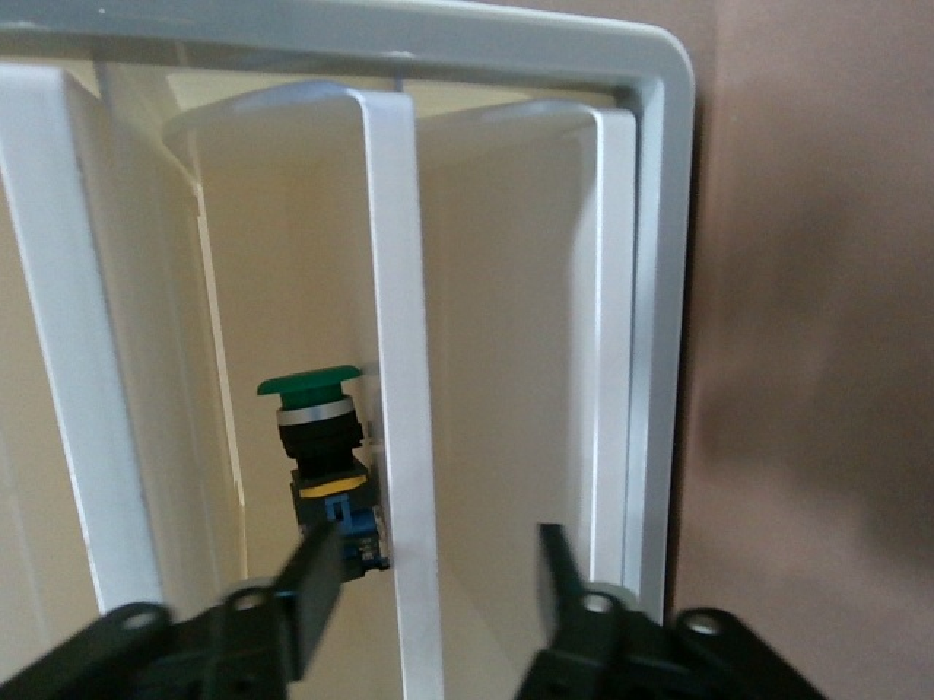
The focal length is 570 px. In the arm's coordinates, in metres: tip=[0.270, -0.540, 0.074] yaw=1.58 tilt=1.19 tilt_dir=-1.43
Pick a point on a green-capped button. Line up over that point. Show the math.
Green-capped button: at (315, 387)
Where the gripper would land: (596, 530)
Error right in the picture ~ -0.065 m
Error up in the picture ~ 0.043 m
Picture right, in the arm's axes = (cos(yaw), sin(yaw)) = (cos(1.58), sin(1.58)) = (-0.009, 1.000)
Picture up, in the arm's axes = (-sin(yaw), cos(yaw)) = (-1.000, -0.009)
Move = error right * picture right + error up * picture up = -0.065 * (-0.009, 1.000) + 0.043 * (-1.000, -0.009) = (-0.042, -0.065) m
Target = tip + move = (0.270, -0.540) + (-0.042, -0.065) = (0.228, -0.605) m
Distance to move = sqrt((-0.042)**2 + (-0.065)**2) = 0.077 m
Lined up to begin with (within 0.02 m)? 0.077 >= 0.02, so no
